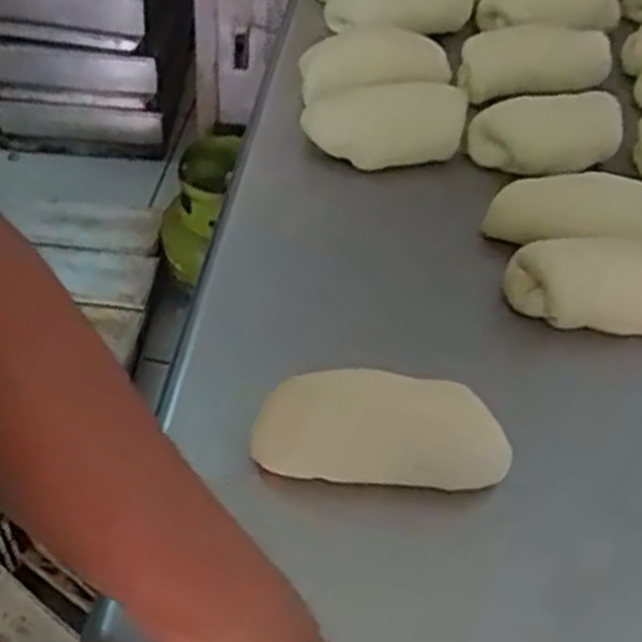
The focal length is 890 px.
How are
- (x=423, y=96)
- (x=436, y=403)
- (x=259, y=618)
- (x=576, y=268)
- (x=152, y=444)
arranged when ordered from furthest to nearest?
(x=423, y=96), (x=576, y=268), (x=436, y=403), (x=152, y=444), (x=259, y=618)

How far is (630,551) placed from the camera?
452 millimetres

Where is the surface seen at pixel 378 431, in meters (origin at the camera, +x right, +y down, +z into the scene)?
(0.028, 0.054, 0.439)

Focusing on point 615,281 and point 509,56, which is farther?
point 509,56

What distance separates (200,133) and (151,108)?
0.452 metres

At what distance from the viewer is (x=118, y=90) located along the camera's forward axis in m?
2.162

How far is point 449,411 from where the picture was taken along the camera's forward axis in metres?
0.441

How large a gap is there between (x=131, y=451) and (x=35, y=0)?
2090mm

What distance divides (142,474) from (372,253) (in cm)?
41.9

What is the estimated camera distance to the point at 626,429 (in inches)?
19.63

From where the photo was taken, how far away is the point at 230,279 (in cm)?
76.8

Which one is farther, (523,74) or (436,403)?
(523,74)

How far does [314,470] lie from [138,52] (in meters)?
1.836

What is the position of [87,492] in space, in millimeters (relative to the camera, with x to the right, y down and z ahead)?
(-74, 54, 273)

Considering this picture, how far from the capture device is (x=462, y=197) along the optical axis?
631 millimetres

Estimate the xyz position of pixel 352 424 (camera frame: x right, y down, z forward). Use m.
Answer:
(0.015, 0.051, 0.438)

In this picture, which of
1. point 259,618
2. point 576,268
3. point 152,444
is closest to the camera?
point 259,618

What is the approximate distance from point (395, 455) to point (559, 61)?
417 mm

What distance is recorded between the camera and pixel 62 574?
1.263 metres

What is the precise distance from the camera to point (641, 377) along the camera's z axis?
1.741 ft

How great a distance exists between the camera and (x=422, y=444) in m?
0.441

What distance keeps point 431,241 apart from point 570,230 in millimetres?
100
